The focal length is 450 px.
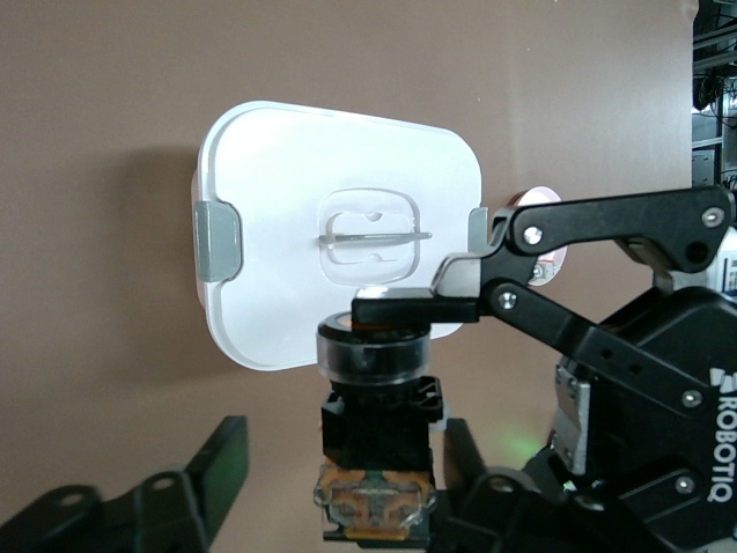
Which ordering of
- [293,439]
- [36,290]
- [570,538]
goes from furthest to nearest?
[293,439], [36,290], [570,538]

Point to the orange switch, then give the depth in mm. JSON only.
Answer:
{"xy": [375, 444], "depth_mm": 113}

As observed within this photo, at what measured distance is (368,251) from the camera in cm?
44.8

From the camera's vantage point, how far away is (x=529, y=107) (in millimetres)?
811

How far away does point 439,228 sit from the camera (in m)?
0.500

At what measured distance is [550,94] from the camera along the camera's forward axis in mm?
841

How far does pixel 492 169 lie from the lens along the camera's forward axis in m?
0.767

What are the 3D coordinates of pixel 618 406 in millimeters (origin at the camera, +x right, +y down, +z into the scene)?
(61, 32, 108)

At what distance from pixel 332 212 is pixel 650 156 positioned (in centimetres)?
101.9

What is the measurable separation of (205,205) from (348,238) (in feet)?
0.439

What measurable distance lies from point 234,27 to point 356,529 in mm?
541

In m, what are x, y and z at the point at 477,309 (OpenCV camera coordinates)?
(0.029, 0.009, 0.118)

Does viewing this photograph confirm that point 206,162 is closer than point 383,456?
No

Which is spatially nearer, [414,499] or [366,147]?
[414,499]

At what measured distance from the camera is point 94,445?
18.10 inches

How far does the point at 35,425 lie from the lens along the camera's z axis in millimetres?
430

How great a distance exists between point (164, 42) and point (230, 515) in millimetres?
548

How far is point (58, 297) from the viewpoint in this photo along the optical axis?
43.3 centimetres
